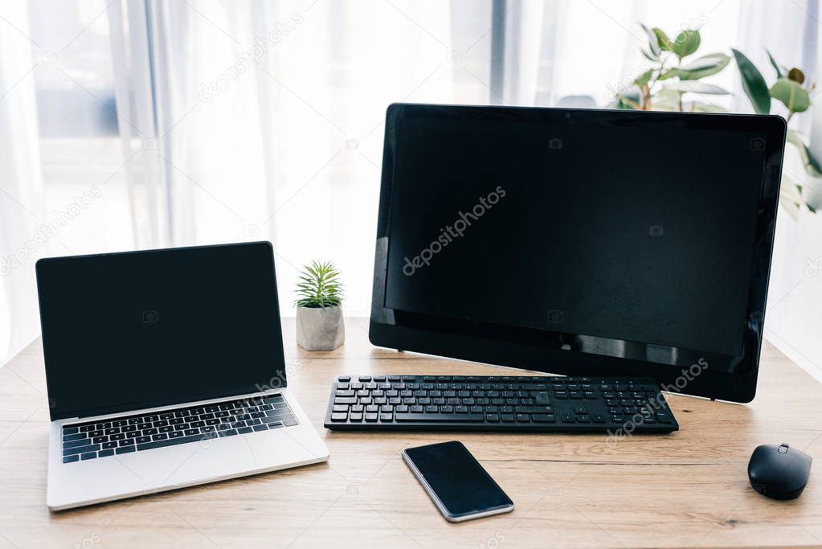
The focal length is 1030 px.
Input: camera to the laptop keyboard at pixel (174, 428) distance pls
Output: 1.22 m
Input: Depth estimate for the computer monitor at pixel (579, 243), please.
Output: 1.37 m
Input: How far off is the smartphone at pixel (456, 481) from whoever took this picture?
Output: 1.14 m
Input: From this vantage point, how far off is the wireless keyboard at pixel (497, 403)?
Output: 1.29 m
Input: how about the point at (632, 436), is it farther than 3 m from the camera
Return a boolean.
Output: false
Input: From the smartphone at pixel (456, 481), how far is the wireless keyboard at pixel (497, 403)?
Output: 0.17 m
